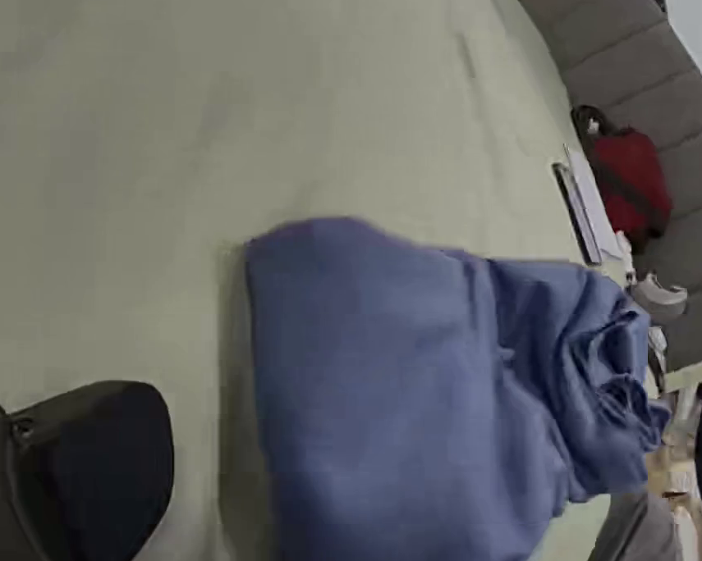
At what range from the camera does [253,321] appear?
0.14m

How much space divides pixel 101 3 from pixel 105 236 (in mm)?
80

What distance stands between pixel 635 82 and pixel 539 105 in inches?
17.54

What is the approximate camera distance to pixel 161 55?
140mm

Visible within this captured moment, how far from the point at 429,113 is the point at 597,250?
44.9 centimetres

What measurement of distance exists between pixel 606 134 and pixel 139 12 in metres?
1.01

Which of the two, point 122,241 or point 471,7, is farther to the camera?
point 471,7

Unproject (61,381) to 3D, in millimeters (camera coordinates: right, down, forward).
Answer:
(-64, 26, 92)

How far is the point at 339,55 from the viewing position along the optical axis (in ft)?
0.77

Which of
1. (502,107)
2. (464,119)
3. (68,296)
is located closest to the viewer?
(68,296)

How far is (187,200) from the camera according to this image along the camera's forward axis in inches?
5.31

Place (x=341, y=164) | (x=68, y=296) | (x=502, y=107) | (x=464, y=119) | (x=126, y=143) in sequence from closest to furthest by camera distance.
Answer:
1. (x=68, y=296)
2. (x=126, y=143)
3. (x=341, y=164)
4. (x=464, y=119)
5. (x=502, y=107)

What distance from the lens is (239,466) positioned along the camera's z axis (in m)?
0.12

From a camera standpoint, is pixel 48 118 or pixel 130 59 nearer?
pixel 48 118

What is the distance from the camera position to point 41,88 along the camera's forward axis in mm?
103

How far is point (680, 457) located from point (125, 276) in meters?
2.60

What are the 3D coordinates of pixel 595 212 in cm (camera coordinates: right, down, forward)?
(42.7, -10.5, 73.5)

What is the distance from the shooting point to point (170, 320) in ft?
0.39

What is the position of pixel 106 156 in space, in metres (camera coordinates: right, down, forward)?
(-0.069, -0.030, 0.116)

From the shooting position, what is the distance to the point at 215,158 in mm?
148

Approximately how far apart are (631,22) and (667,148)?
359mm

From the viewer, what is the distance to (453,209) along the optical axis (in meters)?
0.28
